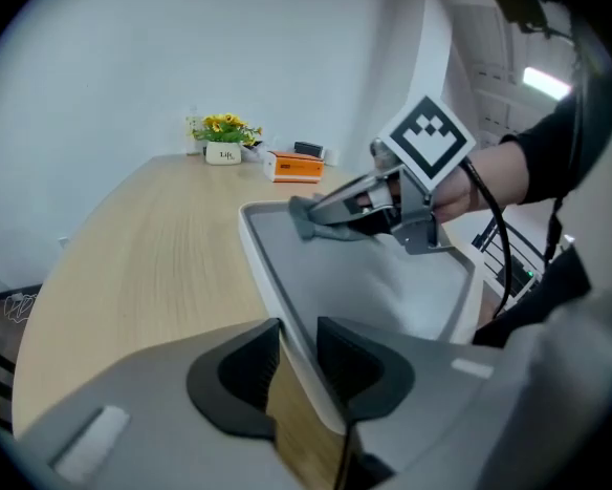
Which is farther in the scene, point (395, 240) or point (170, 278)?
point (395, 240)

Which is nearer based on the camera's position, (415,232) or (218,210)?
(415,232)

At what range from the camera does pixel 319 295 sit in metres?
0.139

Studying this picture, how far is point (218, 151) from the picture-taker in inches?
17.20

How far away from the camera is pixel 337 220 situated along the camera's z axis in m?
0.185

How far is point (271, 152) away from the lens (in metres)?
0.392

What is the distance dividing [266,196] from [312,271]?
0.222m

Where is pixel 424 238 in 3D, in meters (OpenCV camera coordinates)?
(0.134, -0.007, 0.155)

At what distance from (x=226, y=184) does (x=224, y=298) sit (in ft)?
1.014

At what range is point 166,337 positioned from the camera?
0.084m

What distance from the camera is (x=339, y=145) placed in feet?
3.227

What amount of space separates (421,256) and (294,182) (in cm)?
37.0

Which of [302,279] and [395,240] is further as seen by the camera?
[395,240]

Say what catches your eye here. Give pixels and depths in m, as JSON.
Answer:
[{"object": "cloth", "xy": [303, 218], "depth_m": 0.197}]

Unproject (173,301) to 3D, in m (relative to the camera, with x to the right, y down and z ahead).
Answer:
(-0.114, 0.049, 0.107)

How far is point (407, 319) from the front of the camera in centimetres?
13.7

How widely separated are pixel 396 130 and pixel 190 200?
0.318 meters

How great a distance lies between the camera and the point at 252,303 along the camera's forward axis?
128mm
